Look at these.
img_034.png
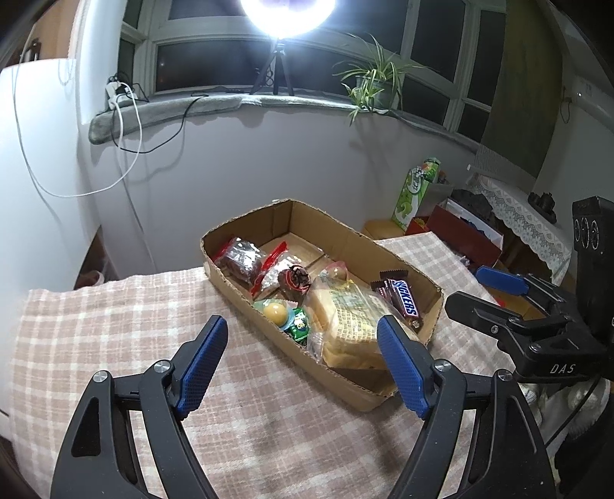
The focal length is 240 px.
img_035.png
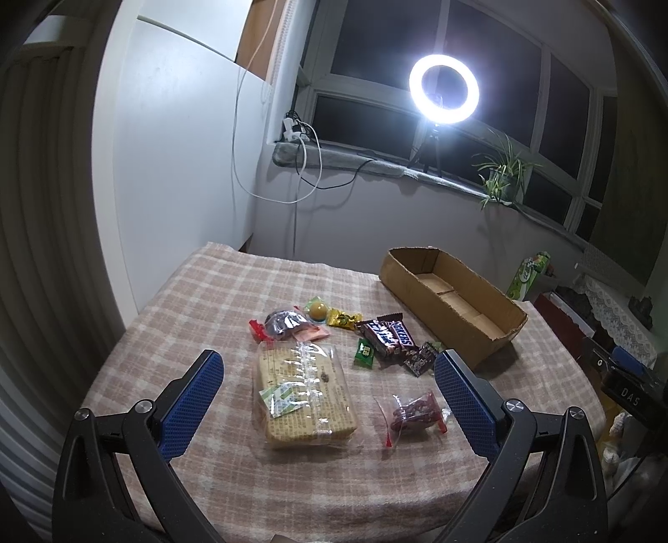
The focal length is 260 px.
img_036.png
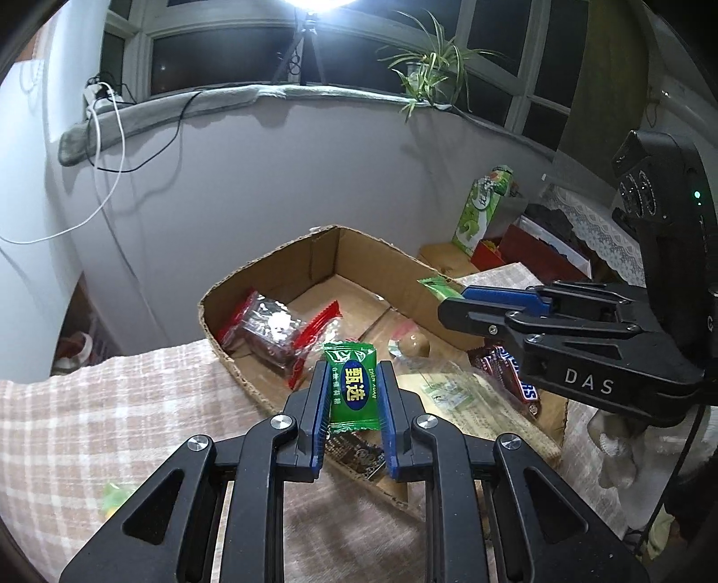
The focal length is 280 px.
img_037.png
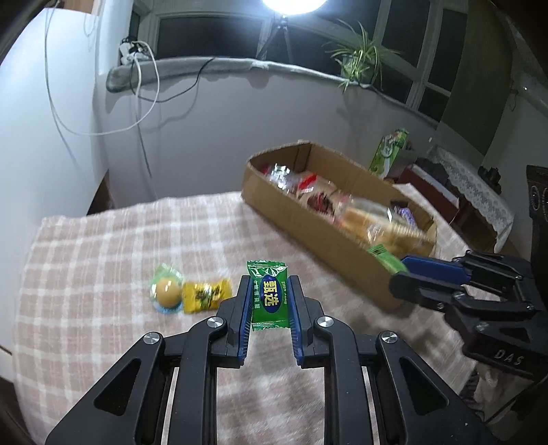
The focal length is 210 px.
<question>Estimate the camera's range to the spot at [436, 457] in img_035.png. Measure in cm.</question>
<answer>19.2 centimetres</answer>
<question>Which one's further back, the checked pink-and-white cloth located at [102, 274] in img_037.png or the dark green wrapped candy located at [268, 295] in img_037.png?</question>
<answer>the checked pink-and-white cloth</answer>
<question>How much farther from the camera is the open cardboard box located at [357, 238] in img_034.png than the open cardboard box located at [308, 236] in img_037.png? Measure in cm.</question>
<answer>7.1 centimetres</answer>
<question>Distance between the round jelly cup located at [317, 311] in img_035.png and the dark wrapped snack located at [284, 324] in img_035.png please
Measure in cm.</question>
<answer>6.7 centimetres</answer>
